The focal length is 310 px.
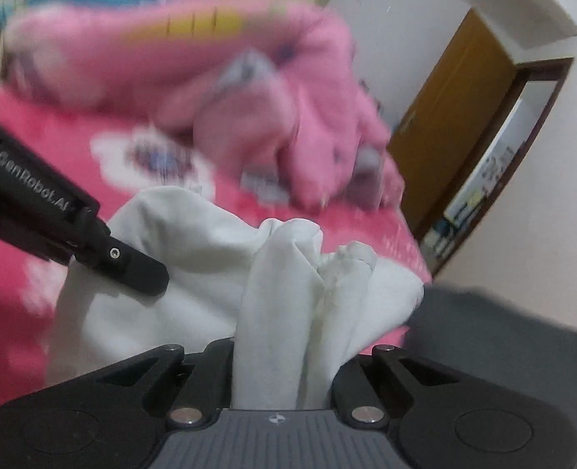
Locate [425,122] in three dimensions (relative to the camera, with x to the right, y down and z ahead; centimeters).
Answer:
(101.9, -84.1, 205.9)

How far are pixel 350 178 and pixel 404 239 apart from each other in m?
0.319

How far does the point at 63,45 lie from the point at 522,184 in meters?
1.927

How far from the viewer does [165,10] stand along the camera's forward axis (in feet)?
1.453

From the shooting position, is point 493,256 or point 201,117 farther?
point 493,256

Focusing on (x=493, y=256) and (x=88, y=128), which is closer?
(x=88, y=128)

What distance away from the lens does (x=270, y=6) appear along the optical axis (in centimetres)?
55.5

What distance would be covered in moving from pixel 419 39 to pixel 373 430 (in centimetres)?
267.8

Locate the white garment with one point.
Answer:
[197, 265]

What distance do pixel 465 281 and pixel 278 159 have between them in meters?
1.372

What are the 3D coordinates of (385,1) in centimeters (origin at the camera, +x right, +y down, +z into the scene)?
(77.7, -184.2, 186.2)

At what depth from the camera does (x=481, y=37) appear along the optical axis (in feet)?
5.611

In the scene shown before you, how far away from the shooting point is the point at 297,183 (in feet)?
1.804

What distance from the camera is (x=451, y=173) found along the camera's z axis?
2.394m

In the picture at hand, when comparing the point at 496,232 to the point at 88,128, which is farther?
the point at 496,232

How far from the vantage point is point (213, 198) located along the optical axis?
0.502 m

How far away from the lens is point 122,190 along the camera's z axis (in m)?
0.393

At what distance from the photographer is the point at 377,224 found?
86.6cm
